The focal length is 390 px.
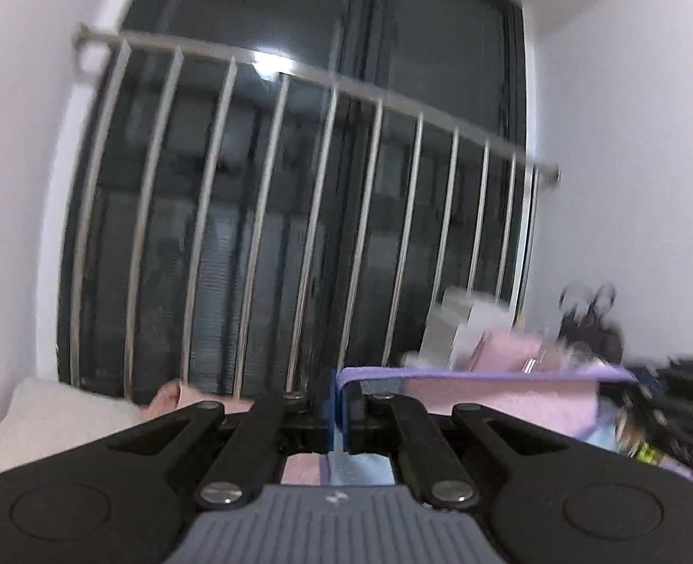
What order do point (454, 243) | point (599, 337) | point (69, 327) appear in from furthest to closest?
point (454, 243), point (599, 337), point (69, 327)

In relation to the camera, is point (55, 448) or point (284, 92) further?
point (284, 92)

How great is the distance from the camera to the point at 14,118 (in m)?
0.439

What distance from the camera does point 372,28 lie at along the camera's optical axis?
1036 mm

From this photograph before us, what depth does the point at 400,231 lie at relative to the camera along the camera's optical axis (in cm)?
104.1

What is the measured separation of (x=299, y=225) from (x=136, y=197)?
39.6 centimetres

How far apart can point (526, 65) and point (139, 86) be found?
1.414 meters

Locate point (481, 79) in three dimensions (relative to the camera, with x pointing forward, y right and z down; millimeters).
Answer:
(1225, 485, -721)

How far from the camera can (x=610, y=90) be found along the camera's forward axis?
3.367 ft

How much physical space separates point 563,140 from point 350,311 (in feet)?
3.311

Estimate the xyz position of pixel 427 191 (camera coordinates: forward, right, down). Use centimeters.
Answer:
(106.1, 22.3, -24.8)

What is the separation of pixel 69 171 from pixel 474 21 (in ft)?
4.675

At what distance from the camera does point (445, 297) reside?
42.49 inches

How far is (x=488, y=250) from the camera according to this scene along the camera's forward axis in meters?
1.165

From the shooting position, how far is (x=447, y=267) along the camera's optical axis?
3.626ft

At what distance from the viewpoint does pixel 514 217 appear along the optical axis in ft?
3.970

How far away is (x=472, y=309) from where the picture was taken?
947mm

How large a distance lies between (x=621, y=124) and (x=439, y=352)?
96.4 centimetres

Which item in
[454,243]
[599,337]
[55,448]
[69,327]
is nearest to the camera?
[55,448]

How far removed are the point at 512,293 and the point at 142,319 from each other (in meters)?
1.093

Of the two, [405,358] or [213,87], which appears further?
[405,358]

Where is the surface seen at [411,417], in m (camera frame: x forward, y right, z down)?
(0.090, 0.016, 0.032)
